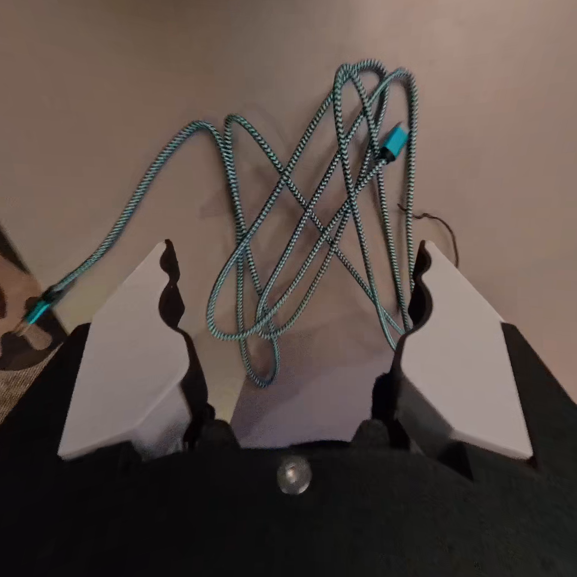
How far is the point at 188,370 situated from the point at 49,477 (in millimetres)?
28

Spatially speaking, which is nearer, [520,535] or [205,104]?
[520,535]

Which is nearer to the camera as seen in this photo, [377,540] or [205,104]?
[377,540]

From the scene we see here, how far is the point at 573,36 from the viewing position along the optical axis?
154 mm

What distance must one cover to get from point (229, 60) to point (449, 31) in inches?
4.62

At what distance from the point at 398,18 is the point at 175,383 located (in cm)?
19.5

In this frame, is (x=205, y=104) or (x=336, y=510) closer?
(x=336, y=510)

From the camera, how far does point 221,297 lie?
0.187 meters

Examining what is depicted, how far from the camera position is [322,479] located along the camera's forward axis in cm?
5.2

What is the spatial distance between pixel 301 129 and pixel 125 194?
0.101 m

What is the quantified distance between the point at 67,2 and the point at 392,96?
16.1 cm

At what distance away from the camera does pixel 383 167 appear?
0.169 meters

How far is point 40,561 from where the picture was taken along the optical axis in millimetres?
45

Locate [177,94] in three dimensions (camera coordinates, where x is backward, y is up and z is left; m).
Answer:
(-0.146, 0.098, 0.056)

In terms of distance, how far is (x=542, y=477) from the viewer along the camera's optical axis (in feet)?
0.178

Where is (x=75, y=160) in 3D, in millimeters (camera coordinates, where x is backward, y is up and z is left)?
(-152, 66, 108)

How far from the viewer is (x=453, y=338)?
8.0cm

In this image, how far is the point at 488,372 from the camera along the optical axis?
0.071 metres

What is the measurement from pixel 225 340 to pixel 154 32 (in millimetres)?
168

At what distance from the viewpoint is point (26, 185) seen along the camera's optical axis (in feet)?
0.504

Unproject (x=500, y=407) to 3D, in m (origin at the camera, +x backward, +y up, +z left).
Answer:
(-0.065, -0.025, -0.045)
